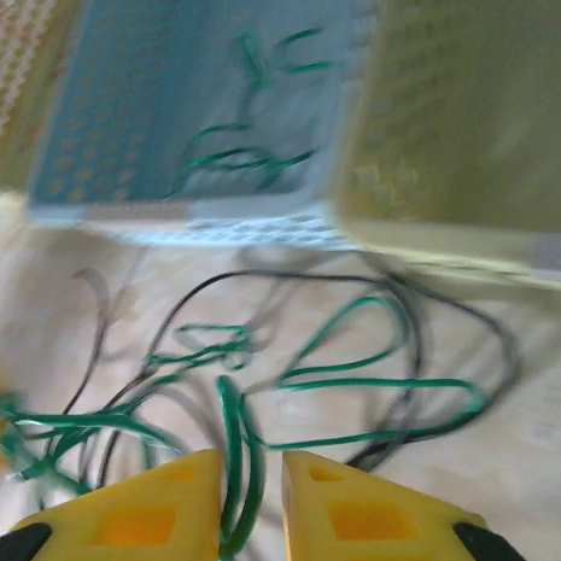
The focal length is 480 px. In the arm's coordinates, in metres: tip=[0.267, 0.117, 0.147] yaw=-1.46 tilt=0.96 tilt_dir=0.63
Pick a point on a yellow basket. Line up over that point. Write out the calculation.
Yellow basket: pixel (494, 132)
Going straight down, the gripper lands at: (440, 466)
Offset right in the picture: about 0.044 m
Offset up in the picture: about 0.146 m
Picture right, in the arm's axes = (cos(yaw), sin(yaw)) = (cos(-1.46), sin(-1.46)) = (0.111, -0.994)
Picture up, in the arm's axes = (-sin(yaw), cos(yaw)) = (0.994, 0.111)
Move = offset right * picture right + offset up * picture up = 0.044 * (0.111, -0.994) + 0.146 * (0.994, 0.111) = (0.150, -0.028) m
Goal = tip + move = (0.267, 0.117) + (0.150, -0.028) = (0.417, 0.089) m
Length of the move = sqrt(0.150^2 + (-0.028)^2) = 0.153 m
Lined up before the move (within 0.02 m)? 0.153 >= 0.02, so no
